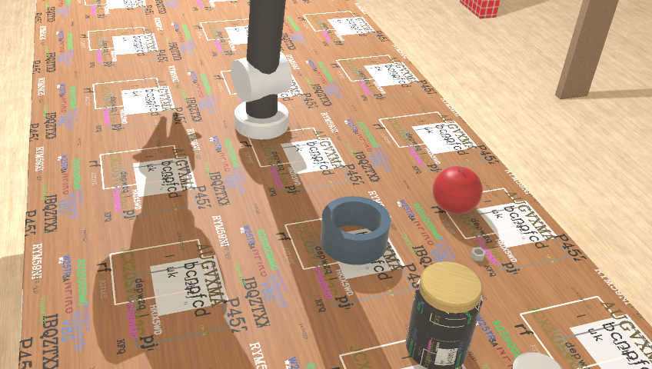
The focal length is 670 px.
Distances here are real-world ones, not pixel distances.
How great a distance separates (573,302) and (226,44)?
0.966 meters

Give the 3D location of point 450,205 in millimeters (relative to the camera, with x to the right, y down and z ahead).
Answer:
(196, 33, 1042)

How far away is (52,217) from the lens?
1019mm

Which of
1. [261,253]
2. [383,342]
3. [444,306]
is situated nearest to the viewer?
[444,306]

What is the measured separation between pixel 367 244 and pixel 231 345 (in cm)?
24.0

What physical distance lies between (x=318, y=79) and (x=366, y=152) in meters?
0.285

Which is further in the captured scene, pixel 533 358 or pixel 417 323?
pixel 417 323

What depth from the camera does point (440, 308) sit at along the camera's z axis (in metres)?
0.762

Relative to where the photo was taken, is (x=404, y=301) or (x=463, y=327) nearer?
(x=463, y=327)

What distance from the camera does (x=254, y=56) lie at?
3.729ft

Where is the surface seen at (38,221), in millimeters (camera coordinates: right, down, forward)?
(-436, 56, 1009)

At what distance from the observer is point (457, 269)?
80.0 centimetres

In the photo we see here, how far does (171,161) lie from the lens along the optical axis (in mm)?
1152

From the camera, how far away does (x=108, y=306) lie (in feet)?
2.893

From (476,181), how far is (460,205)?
45 millimetres

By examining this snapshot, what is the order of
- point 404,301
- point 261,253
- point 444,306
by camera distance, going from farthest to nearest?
point 261,253, point 404,301, point 444,306

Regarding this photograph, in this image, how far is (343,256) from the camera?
96.5 centimetres

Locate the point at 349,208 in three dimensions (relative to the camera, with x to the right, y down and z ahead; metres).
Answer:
(0.036, 0.037, 1.020)

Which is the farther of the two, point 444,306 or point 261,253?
point 261,253

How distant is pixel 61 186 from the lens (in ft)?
3.545

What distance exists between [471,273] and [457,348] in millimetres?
92

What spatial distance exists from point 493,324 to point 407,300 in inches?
4.68

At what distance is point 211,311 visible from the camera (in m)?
0.884
